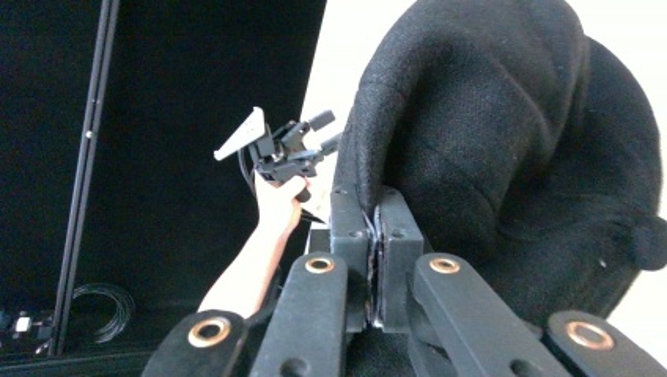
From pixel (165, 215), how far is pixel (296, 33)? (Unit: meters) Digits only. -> 0.86
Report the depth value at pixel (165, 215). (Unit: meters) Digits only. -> 1.29
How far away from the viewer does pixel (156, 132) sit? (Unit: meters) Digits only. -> 1.19
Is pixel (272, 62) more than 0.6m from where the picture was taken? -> yes
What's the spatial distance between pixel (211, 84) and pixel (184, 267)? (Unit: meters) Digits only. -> 0.73
